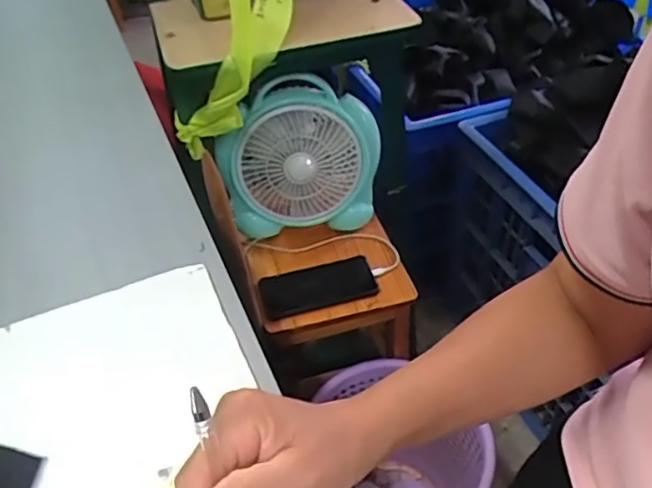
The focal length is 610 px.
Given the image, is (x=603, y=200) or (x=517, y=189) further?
(x=517, y=189)

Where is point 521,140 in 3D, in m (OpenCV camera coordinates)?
(0.326, -0.172, 1.011)

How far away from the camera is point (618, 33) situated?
146.2 centimetres

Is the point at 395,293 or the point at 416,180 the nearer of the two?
the point at 395,293

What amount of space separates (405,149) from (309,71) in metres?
0.25

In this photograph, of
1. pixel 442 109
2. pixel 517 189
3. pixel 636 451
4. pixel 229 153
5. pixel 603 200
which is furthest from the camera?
pixel 442 109

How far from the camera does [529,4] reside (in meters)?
1.47

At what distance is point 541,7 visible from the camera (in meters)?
1.48

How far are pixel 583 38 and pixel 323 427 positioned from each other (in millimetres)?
1418

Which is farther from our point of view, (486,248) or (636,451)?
(486,248)

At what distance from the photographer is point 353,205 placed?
0.95 m

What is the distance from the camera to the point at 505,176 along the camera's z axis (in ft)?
3.35

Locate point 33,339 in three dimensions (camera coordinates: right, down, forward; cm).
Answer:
(-20.7, 6.8, 42.8)

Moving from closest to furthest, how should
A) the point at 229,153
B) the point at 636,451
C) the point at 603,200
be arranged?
the point at 603,200 → the point at 636,451 → the point at 229,153

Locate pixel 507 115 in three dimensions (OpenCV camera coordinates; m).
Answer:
(0.327, -0.231, 1.090)

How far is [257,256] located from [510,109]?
53.1cm

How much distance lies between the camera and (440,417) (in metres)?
0.37

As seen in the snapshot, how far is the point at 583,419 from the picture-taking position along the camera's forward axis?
46.0 centimetres

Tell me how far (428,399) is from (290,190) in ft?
1.96

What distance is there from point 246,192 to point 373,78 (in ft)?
1.65

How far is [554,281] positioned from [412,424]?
0.515 feet

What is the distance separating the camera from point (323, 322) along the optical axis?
85.3 cm

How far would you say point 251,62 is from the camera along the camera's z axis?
77.6cm
